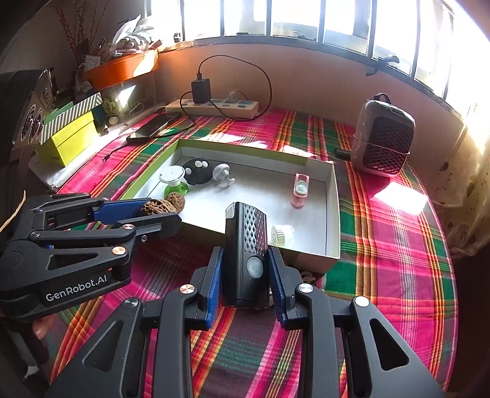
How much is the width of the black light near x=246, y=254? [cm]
The physical width of the black light near x=246, y=254 comes out to 2.6 cm.

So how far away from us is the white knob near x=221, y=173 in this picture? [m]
From the viewpoint of this photo, the white knob near x=221, y=173 is 0.245 m away.

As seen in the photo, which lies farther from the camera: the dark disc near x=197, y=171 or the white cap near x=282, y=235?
Comparing how far the dark disc near x=197, y=171 and the white cap near x=282, y=235 are from the camera, the farther is the dark disc.

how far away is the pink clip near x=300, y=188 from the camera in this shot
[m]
The pink clip near x=300, y=188 is at a depth of 0.220 m.

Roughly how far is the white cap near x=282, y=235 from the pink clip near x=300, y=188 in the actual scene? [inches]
As the crow flies, the white cap near x=282, y=235 to the pink clip near x=300, y=188 is 3.0 in.

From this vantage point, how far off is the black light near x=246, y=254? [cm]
Along the camera's viewing axis, the black light near x=246, y=254 is 10.4 cm out.

